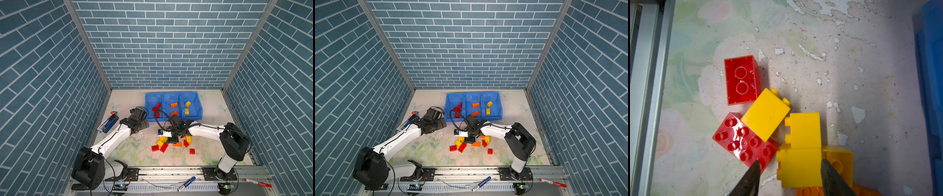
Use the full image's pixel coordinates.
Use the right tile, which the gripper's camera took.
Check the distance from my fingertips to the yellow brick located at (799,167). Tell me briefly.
The yellow brick located at (799,167) sits 18 millimeters from the gripper's fingertips.
